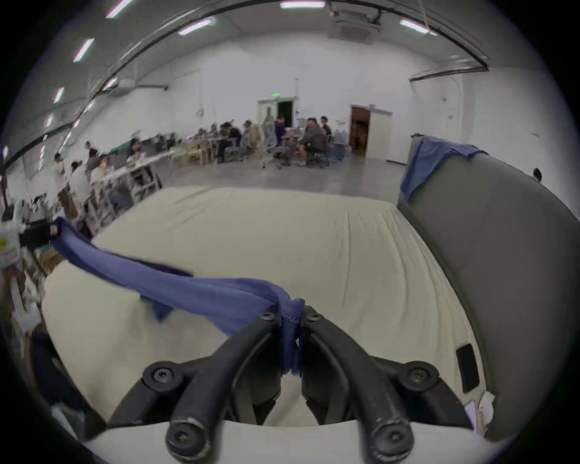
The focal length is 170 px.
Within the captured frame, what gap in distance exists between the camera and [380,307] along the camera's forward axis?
43.9cm

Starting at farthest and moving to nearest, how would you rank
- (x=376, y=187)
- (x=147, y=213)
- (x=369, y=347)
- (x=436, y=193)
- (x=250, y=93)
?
(x=250, y=93)
(x=376, y=187)
(x=147, y=213)
(x=436, y=193)
(x=369, y=347)

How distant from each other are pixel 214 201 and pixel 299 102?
249.81 inches

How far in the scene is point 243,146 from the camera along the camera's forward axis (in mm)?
4308

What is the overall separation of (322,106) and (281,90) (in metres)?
1.66

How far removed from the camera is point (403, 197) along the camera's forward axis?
94.0cm

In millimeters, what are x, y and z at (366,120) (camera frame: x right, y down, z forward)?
(2939, -4274, 5246)

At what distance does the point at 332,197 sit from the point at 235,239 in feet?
2.34

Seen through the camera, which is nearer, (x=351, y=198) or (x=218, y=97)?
(x=351, y=198)

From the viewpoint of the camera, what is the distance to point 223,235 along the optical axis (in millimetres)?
720

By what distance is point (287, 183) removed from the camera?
2899 millimetres

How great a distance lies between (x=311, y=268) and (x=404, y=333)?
0.37 metres

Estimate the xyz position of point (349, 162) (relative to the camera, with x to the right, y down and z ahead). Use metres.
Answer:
(1.882, -2.233, 4.984)

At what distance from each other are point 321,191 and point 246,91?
5.90 metres

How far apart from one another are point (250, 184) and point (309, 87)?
5.15 metres

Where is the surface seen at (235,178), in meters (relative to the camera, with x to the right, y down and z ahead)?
(-1.058, -1.033, 3.110)

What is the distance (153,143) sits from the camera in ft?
17.07

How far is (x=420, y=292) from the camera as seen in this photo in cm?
46.3

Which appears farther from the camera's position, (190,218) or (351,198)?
(351,198)

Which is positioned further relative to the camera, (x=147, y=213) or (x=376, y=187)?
(x=376, y=187)

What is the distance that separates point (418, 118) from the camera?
15.056 ft

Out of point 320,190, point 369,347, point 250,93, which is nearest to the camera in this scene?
point 369,347

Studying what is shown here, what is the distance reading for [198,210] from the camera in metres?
0.92
